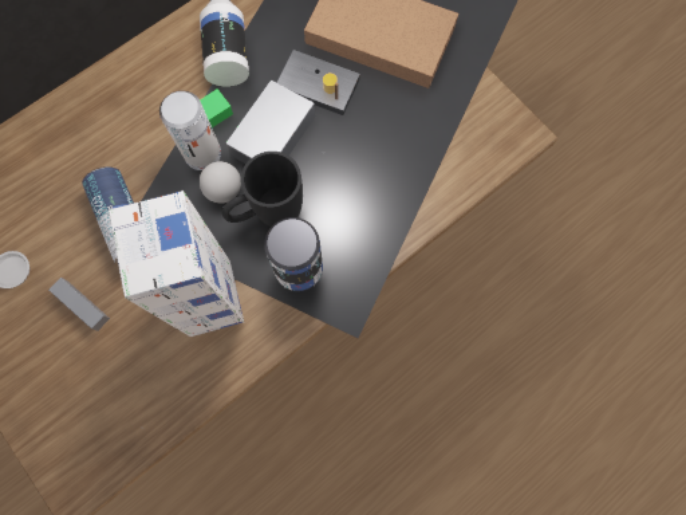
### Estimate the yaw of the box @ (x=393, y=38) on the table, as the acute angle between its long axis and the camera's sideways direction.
23°

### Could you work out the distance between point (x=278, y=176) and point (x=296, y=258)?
0.17m

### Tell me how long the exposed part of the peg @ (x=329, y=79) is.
0.02m

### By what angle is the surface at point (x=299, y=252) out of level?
0°

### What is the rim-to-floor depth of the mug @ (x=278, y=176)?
0.10m

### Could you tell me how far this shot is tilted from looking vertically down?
16°

